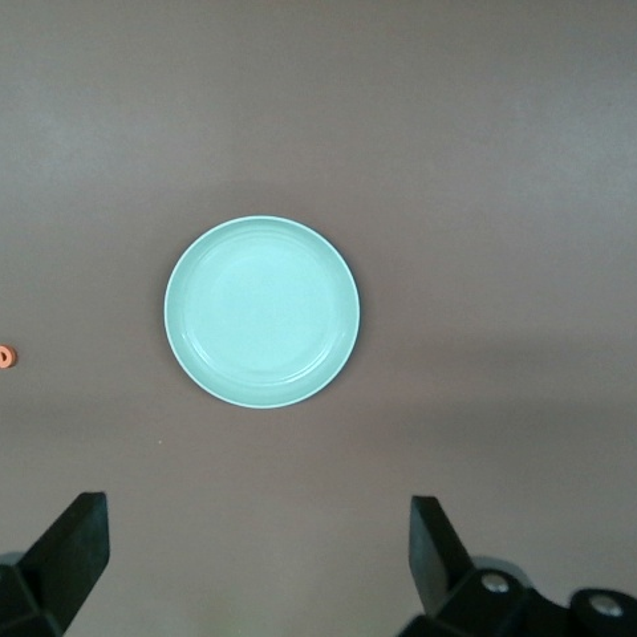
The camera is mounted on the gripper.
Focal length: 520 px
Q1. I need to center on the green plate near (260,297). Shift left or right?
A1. Left

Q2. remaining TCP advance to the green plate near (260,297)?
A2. Around 15.2 in

